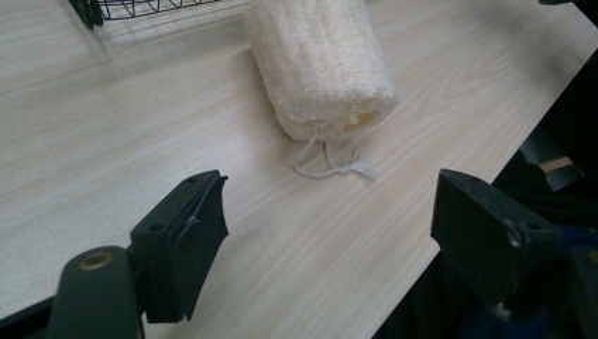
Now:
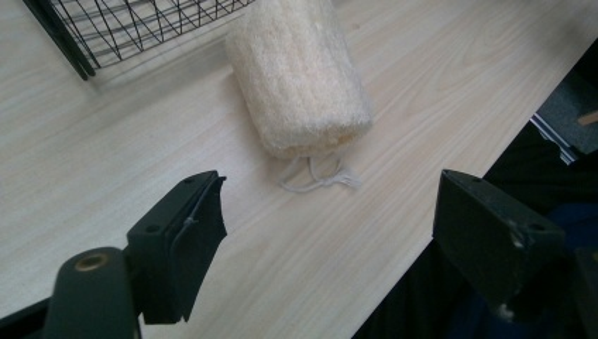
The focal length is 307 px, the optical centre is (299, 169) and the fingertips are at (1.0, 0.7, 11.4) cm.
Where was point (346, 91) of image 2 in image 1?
[371, 61]
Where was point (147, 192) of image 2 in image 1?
[146, 157]
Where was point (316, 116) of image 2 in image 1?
[340, 83]
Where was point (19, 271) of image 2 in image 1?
out of view
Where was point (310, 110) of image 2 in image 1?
[334, 77]
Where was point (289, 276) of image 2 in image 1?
[302, 266]
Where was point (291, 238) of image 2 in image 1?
[305, 224]
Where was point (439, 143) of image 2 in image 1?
[449, 146]
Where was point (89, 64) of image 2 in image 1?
[101, 10]
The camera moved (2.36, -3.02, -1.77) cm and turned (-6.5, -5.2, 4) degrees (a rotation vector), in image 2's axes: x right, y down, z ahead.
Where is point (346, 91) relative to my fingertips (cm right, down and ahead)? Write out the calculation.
Match in image 1: (371, 61)
Lens distortion: small
With the camera's turn undone = (371, 61) rotated by (6.5, 5.2, -4) degrees = (396, 10)
Disparity in y = 10 - 91 = -81 px
Pixels from centre = 10 - 169 = -159 px
Depth = (focal length × move down - pixels from centre × move ahead) / disparity = (307 × (-3.02) - (-159) × (-1.77)) / (-81) = (-927.14 - 281.43) / (-81) = -1208.57 / (-81) = 14.9 cm
Right of the camera = (x - centre x) × depth / focal length = (346 - 299) × 14.9 / 307 = 2.3 cm
Down from the camera = (y - centre y) × depth / focal length = (91 - 169) × 14.9 / 307 = -3.8 cm
Offset = (right, down, depth) - fingertips = (2.3, -3.8, 14.9) - (1.0, 0.7, 11.4) = (1.3, -4.5, 3.5) cm
Is that point where the fingertips would close? no
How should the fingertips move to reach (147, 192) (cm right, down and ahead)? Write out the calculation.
Match in image 1: (146, 157)
Lens distortion: small
With the camera's turn undone = (146, 157) rotated by (6.5, 5.2, -4) degrees = (177, 132)
Disparity in y = 132 - 192 = -60 px
Pixels from centre = 132 - 169 = -37 px
Depth = (focal length × move down - pixels from centre × move ahead) / disparity = (307 × (-3.02) - (-37) × (-1.77)) / (-60) = (-927.14 - 65.49) / (-60) = -992.63 / (-60) = 16.5 cm
Right of the camera = (x - centre x) × depth / focal length = (147 - 299) × 16.5 / 307 = -8.2 cm
Down from the camera = (y - centre y) × depth / focal length = (192 - 169) × 16.5 / 307 = 1.2 cm
Offset = (right, down, depth) - fingertips = (-8.2, 1.2, 16.5) - (1.0, 0.7, 11.4) = (-9.2, 0.5, 5.1) cm
Is that point where the fingertips would close? no
